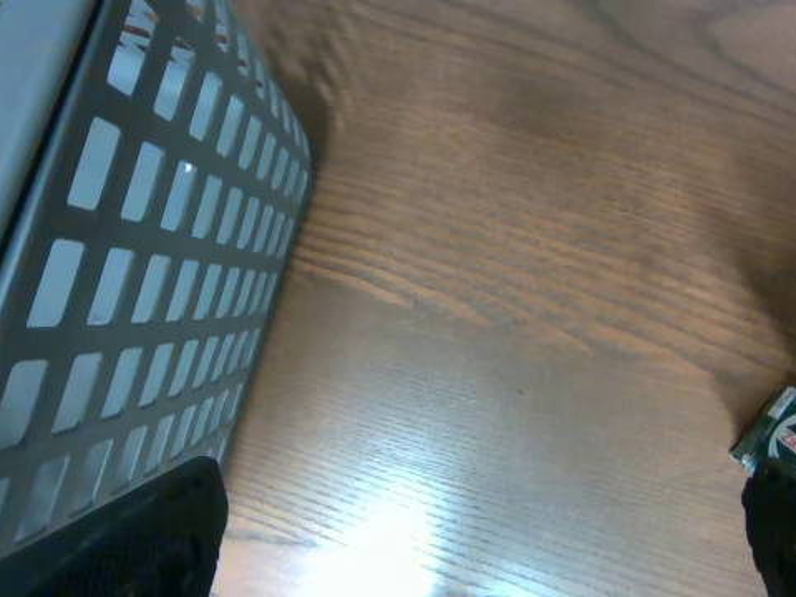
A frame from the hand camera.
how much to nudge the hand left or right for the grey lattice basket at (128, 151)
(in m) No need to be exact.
left 0.11

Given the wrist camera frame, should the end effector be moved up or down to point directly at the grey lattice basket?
up

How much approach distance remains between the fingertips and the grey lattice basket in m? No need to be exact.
0.10

